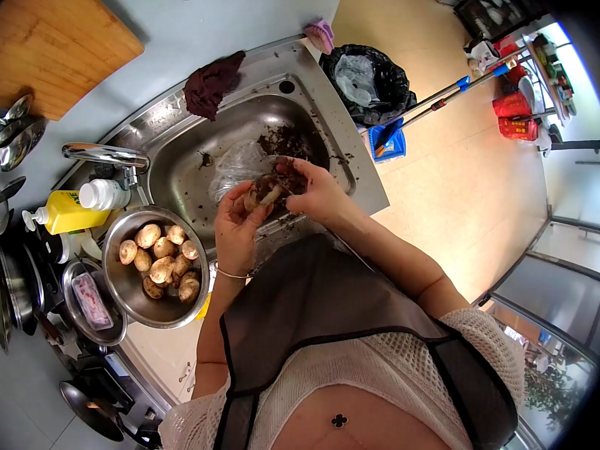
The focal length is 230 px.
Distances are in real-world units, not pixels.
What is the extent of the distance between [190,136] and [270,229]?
15.23 inches

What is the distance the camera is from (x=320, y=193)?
26.9 centimetres

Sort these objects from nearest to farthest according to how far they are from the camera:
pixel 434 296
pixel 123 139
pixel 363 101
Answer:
pixel 434 296 → pixel 123 139 → pixel 363 101

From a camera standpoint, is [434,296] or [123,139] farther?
[123,139]

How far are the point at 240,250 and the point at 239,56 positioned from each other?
0.451m

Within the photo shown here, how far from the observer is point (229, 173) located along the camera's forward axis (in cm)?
56.6

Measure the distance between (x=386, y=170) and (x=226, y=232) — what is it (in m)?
1.240

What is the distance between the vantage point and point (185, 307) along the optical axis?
0.480 metres

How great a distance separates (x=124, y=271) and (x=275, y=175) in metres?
0.460

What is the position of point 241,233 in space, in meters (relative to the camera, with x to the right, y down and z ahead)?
(-0.077, 0.012, 0.299)

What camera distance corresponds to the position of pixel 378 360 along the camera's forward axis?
167 millimetres

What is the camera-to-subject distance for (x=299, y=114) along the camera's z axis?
631mm

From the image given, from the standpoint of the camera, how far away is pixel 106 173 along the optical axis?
42.2cm

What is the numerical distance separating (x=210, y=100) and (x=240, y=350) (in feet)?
1.709

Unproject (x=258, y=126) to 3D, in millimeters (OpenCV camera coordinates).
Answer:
(-119, -299, 646)

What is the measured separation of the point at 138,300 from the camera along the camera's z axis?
44.2cm

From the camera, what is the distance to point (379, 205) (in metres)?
0.550

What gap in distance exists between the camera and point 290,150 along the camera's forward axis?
2.151ft

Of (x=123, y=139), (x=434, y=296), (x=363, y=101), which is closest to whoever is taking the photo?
(x=434, y=296)

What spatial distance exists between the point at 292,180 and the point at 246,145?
0.340 m

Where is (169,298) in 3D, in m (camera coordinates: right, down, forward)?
(-0.318, 0.182, 0.480)
